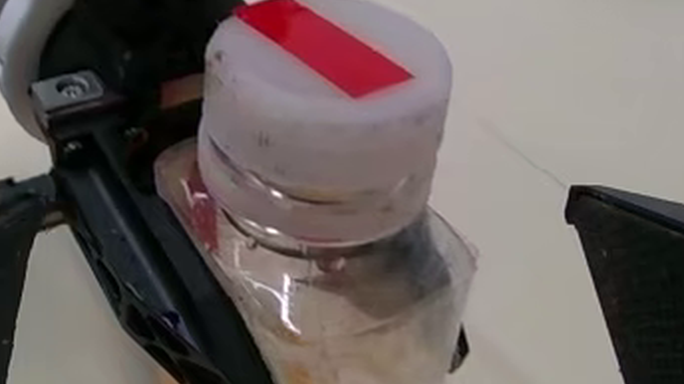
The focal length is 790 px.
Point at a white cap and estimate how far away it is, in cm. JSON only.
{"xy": [313, 162], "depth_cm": 11.7}
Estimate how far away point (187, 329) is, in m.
0.135
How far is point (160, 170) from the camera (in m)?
0.162
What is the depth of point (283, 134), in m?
0.116
